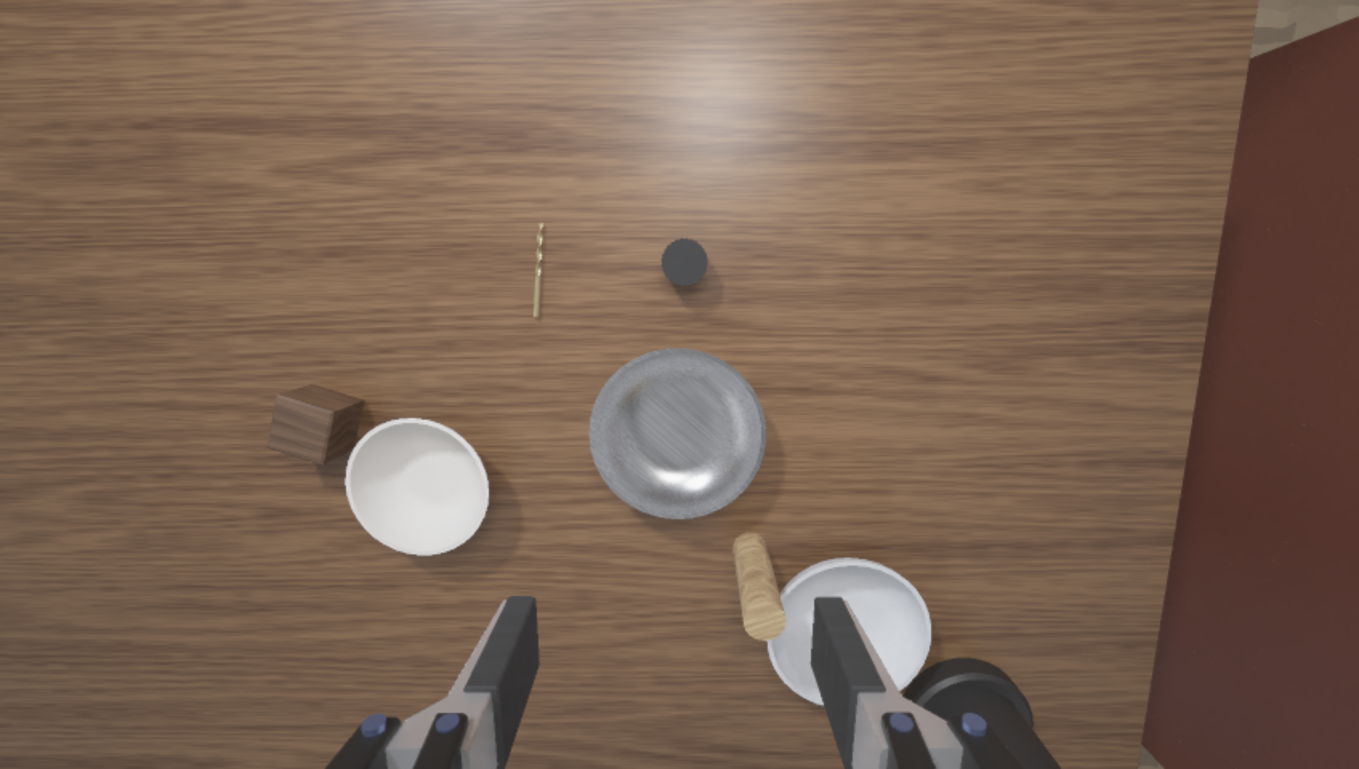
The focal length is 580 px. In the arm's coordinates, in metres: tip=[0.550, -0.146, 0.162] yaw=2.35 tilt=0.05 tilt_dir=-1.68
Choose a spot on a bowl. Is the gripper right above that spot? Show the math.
Bowl: pixel (677, 433)
Going straight down, the gripper lands at: (685, 425)
Offset right in the image: about -0.006 m
Offset up in the image: about -0.006 m
Image right, in the arm's axes = (cos(yaw), sin(yaw)) = (cos(2.35), sin(2.35)) = (-0.703, 0.711)
Image up, in the arm's axes = (-sin(yaw), cos(yaw)) = (-0.711, -0.703)
Move = offset right * image right + offset up * image up = -0.006 * (-0.703, 0.711) + (-0.006) * (-0.711, -0.703) = (0.008, 0.000) m
New position = tip + move = (0.550, -0.146) + (0.008, 0.000) = (0.558, -0.146) m
Length of the move = sqrt(0.008^2 + 0.000^2) = 0.008 m
Lined up (within 0.02 m)? 0.008 < 0.02, so yes
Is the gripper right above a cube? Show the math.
Cube: pixel (314, 423)
Going straight down, the gripper lands at: (685, 425)
Offset right in the image: about -0.236 m
Offset up in the image: about 0.009 m
Image right, in the arm's axes = (cos(yaw), sin(yaw)) = (cos(2.35), sin(2.35)) = (-0.703, 0.711)
Image up, in the arm's axes = (-sin(yaw), cos(yaw)) = (-0.711, -0.703)
Move = offset right * image right + offset up * image up = -0.236 * (-0.703, 0.711) + 0.009 * (-0.711, -0.703) = (0.160, -0.174) m
New position = tip + move = (0.550, -0.146) + (0.160, -0.174) = (0.710, -0.320) m
Length of the move = sqrt(0.160^2 + (-0.174)^2) = 0.236 m
Lined up (within 0.02 m)? 0.236 >= 0.02, so no
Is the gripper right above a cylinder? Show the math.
Cylinder: pixel (757, 588)
Going straight down, the gripper lands at: (685, 425)
Offset right in the image: about 0.044 m
Offset up in the image: about -0.080 m
Image right, in the arm's axes = (cos(yaw), sin(yaw)) = (cos(2.35), sin(2.35)) = (-0.703, 0.711)
Image up, in the arm's axes = (-sin(yaw), cos(yaw)) = (-0.711, -0.703)
Move = offset right * image right + offset up * image up = 0.044 * (-0.703, 0.711) + (-0.080) * (-0.711, -0.703) = (0.026, 0.088) m
New position = tip + move = (0.550, -0.146) + (0.026, 0.088) = (0.576, -0.058) m
Length of the move = sqrt(0.026^2 + 0.088^2) = 0.092 m
Lined up (within 0.02 m)? 0.092 >= 0.02, so no
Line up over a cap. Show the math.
Cap: pixel (685, 261)
Going straight down, the gripper lands at: (685, 425)
Offset right in the image: about 0.000 m
Offset up in the image: about 0.110 m
Image right, in the arm's axes = (cos(yaw), sin(yaw)) = (cos(2.35), sin(2.35)) = (-0.703, 0.711)
Image up, in the arm's axes = (-sin(yaw), cos(yaw)) = (-0.711, -0.703)
Move = offset right * image right + offset up * image up = 0.000 * (-0.703, 0.711) + 0.110 * (-0.711, -0.703) = (-0.078, -0.077) m
New position = tip + move = (0.550, -0.146) + (-0.078, -0.077) = (0.472, -0.223) m
Length of the move = sqrt((-0.078)^2 + (-0.077)^2) = 0.110 m
Lined up already (within 0.02 m)? 0.110 >= 0.02, so no
